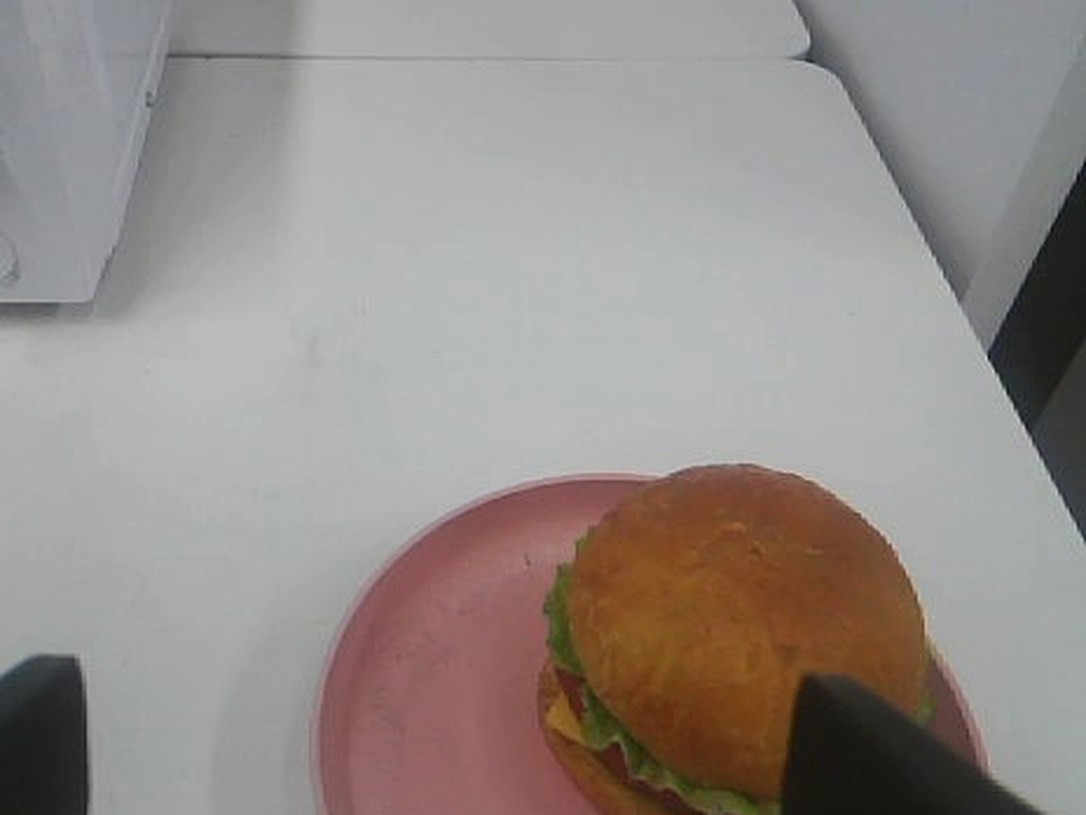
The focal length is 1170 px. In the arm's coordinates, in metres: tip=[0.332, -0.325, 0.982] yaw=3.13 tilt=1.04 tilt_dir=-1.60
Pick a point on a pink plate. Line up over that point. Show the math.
Pink plate: at (429, 788)
Spot straight below the gripper: below the picture
Offset right in the picture ≈ 0.007 m
Offset up in the picture ≈ 0.096 m
Picture right, in the arm's axes = (cos(yaw), sin(yaw)) = (cos(3.13), sin(3.13)) = (-1.000, 0.012)
Picture up, in the arm's axes = (-sin(yaw), cos(yaw)) = (-0.012, -1.000)
Move = offset right × picture right + offset up × picture up = 0.007 × (-1.000, 0.012) + 0.096 × (-0.012, -1.000) = (-0.008, -0.096) m
Goal = tip + move = (0.332, -0.325) + (-0.008, -0.096) = (0.324, -0.421) m
Distance to move = √((-0.008)² + (-0.096)²) = 0.096 m
Already lined up (within 0.02 m)? 0.096 ≥ 0.02, so no
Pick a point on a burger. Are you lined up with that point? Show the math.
Burger: at (729, 663)
Spot straight below the gripper: below the picture
Offset right in the picture ≈ 0.082 m
Offset up in the picture ≈ 0.095 m
Picture right, in the arm's axes = (cos(yaw), sin(yaw)) = (cos(3.13), sin(3.13)) = (-1.000, 0.012)
Picture up, in the arm's axes = (-sin(yaw), cos(yaw)) = (-0.012, -1.000)
Move = offset right × picture right + offset up × picture up = 0.082 × (-1.000, 0.012) + 0.095 × (-0.012, -1.000) = (-0.083, -0.094) m
Goal = tip + move = (0.332, -0.325) + (-0.083, -0.094) = (0.249, -0.419) m
Distance to move = √((-0.083)² + (-0.094)²) = 0.125 m
Lined up (within 0.02 m)? 0.125 ≥ 0.02, so no
